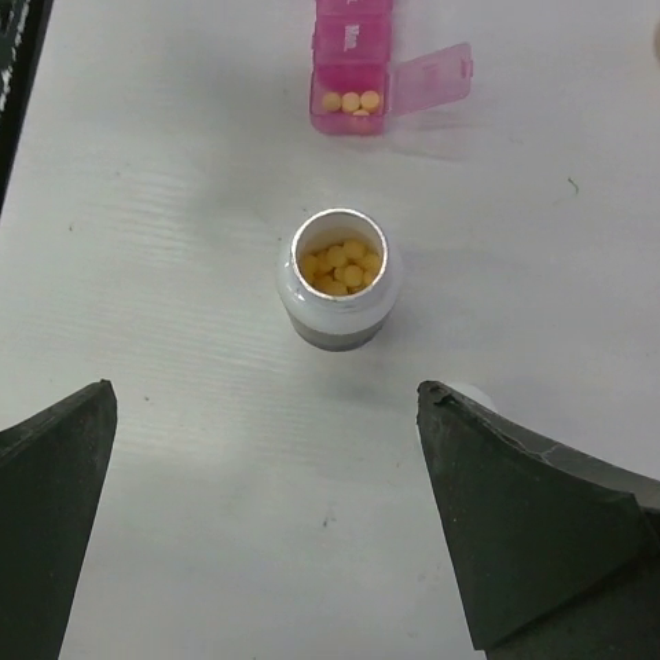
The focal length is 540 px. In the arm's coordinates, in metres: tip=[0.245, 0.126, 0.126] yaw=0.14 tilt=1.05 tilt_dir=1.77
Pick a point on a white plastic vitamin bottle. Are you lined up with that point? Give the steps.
White plastic vitamin bottle: pixel (332, 322)
Where the gripper would land if it went straight down: (290, 403)
Error right in the picture ≈ 0.019 m
Error up in the picture ≈ 0.029 m
Picture right, in the arm's axes = (cos(yaw), sin(yaw)) = (cos(0.14), sin(0.14)) = (0.990, 0.140)
Picture up, in the arm's axes = (-sin(yaw), cos(yaw)) = (-0.140, 0.990)
Move = error right * picture right + error up * picture up = 0.019 * (0.990, 0.140) + 0.029 * (-0.140, 0.990) = (0.015, 0.031) m
New position = tip + move = (0.245, 0.126) + (0.015, 0.031) = (0.260, 0.157) m
Length of the move = sqrt(0.015^2 + 0.031^2) = 0.034 m
Lined up (within 0.02 m)? 0.034 >= 0.02, so no
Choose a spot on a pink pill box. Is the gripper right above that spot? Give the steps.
Pink pill box: pixel (352, 65)
Where the gripper would land if it went straight down: (290, 403)
Error right in the picture ≈ 0.033 m
Error up in the picture ≈ 0.169 m
Picture right, in the arm's axes = (cos(yaw), sin(yaw)) = (cos(0.14), sin(0.14)) = (0.990, 0.140)
Picture up, in the arm's axes = (-sin(yaw), cos(yaw)) = (-0.140, 0.990)
Move = error right * picture right + error up * picture up = 0.033 * (0.990, 0.140) + 0.169 * (-0.140, 0.990) = (0.009, 0.172) m
New position = tip + move = (0.245, 0.126) + (0.009, 0.172) = (0.254, 0.298) m
Length of the move = sqrt(0.009^2 + 0.172^2) = 0.172 m
Lined up (within 0.02 m)? 0.172 >= 0.02, so no
